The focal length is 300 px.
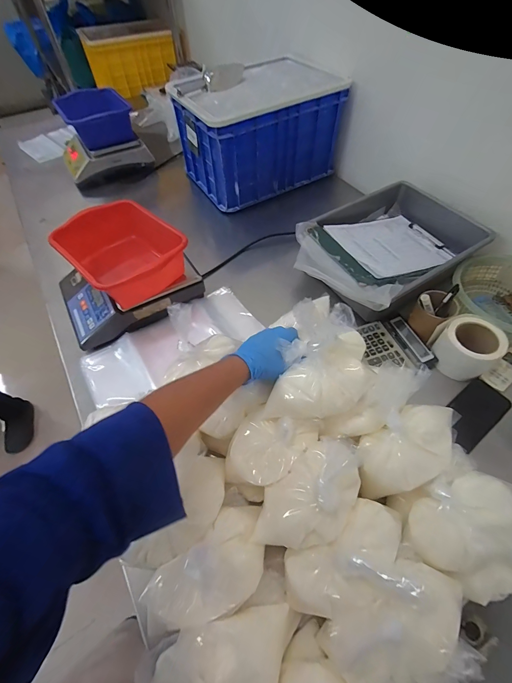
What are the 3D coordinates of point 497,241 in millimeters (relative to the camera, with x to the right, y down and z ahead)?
(601, -249, 760)

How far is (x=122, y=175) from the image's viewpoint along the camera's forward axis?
113.1cm

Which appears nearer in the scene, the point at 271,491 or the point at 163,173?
the point at 271,491

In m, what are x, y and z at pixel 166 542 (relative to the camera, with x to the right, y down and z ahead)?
(-0.119, 0.265, 0.402)

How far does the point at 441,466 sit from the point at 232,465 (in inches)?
12.25

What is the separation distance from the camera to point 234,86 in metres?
0.92

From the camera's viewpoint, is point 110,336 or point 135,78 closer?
point 110,336

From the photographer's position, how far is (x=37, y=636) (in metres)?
0.21

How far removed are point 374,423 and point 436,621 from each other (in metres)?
0.24

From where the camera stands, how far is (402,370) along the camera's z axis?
0.48 meters

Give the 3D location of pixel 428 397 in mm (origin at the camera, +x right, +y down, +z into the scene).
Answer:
(384, 124, 679)

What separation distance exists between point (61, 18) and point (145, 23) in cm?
46.9

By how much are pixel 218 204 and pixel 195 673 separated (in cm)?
107.7

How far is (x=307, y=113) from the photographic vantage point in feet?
2.96

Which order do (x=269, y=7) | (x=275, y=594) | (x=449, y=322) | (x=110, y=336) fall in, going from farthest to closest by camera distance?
(x=269, y=7)
(x=110, y=336)
(x=449, y=322)
(x=275, y=594)

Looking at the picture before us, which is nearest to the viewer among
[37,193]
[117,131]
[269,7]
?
[117,131]

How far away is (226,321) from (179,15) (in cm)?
182.5

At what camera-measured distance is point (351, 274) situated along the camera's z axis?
0.67 meters

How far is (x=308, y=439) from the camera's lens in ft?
1.60

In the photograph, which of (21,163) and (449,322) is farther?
(21,163)

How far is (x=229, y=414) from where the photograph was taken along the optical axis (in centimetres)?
50.4

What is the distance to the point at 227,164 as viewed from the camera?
2.951ft

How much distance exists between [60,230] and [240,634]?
0.79 metres
